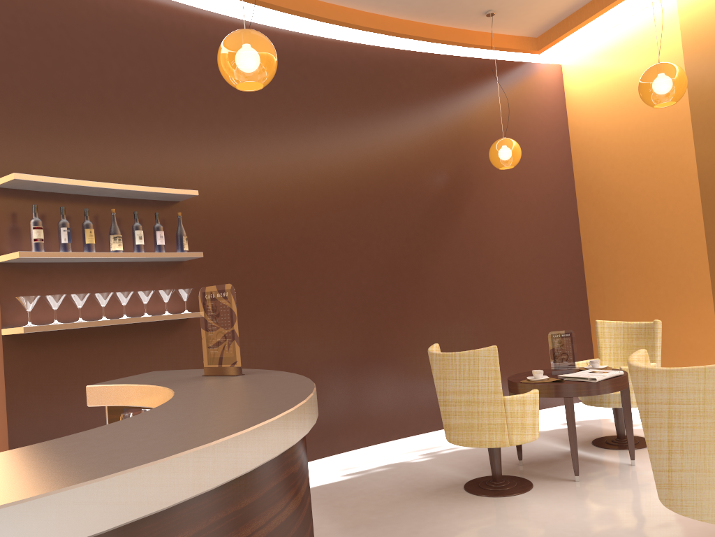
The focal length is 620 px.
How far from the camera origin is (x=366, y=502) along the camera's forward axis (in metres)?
4.27

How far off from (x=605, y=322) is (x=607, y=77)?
2.55 m

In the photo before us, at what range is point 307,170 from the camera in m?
5.40

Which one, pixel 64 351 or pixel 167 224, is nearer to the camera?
pixel 64 351

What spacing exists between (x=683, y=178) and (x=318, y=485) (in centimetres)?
413

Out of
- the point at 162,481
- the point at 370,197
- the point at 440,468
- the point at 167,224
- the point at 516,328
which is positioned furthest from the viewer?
the point at 516,328

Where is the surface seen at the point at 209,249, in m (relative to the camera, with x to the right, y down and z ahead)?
(-1.13, -0.14, 4.74)

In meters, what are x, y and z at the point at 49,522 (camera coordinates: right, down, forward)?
(-0.53, 0.44, 1.06)

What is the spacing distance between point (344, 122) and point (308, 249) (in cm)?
126

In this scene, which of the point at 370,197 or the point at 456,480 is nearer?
the point at 456,480

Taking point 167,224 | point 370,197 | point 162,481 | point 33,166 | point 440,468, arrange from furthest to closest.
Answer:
point 370,197 > point 440,468 > point 167,224 > point 33,166 > point 162,481

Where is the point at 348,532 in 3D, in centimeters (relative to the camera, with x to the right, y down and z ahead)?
(-6, 159, 374)

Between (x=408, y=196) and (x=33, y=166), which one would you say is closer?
(x=33, y=166)

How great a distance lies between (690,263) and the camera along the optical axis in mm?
5530

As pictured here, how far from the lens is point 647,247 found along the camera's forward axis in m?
5.96

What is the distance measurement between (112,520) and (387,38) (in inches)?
219

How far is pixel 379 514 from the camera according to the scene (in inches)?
158

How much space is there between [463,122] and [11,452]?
18.3ft

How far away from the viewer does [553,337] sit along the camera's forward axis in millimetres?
4799

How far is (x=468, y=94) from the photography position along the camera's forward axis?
6.38 metres

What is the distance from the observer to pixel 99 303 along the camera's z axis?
3.95 m

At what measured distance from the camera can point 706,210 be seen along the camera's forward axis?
17.5 ft

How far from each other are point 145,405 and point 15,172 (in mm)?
1919
